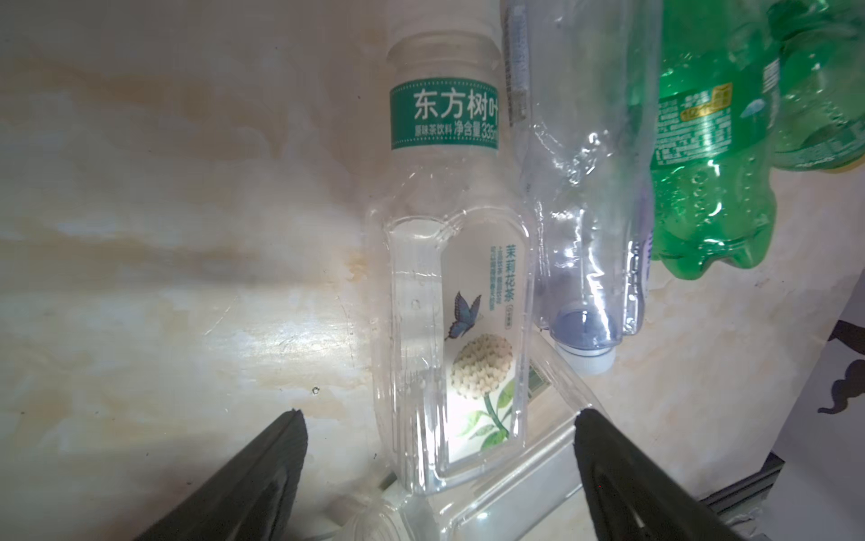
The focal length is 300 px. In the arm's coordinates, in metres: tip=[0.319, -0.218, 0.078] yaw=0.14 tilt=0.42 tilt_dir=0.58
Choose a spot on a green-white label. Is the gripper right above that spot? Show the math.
Green-white label: pixel (458, 327)
Where the gripper would land: (423, 407)
Gap right in the picture ~ 0.013 m
Gap up in the picture ~ 0.026 m
Picture right, in the arm's axes = (cos(yaw), sin(yaw)) = (cos(0.14), sin(0.14)) = (0.990, 0.140)
Picture up, in the arm's axes = (-sin(yaw), cos(yaw)) = (-0.140, 0.990)
Move = gap right * picture right + gap up * picture up = 0.013 * (0.990, 0.140) + 0.026 * (-0.140, 0.990) = (0.009, 0.028) m
Goal = tip + move = (0.319, -0.218) + (0.009, 0.028) = (0.328, -0.190) m
Length of the move = sqrt(0.009**2 + 0.028**2) = 0.029 m
Lined up (within 0.02 m)? 0.029 >= 0.02, so no
